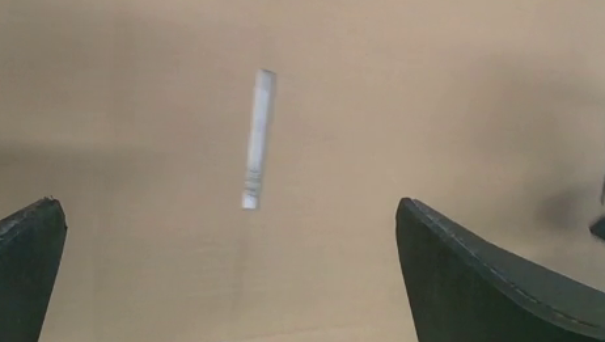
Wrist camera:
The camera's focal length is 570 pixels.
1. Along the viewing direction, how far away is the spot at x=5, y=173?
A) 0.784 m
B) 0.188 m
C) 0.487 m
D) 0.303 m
B)
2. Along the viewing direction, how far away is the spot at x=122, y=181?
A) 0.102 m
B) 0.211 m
B)
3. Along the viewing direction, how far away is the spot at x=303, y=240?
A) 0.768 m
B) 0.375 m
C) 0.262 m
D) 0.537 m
C)
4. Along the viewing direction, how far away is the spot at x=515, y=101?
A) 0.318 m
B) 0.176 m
A)
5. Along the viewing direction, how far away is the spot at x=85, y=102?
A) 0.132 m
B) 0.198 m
B)
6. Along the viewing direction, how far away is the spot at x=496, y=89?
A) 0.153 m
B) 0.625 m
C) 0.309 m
C)
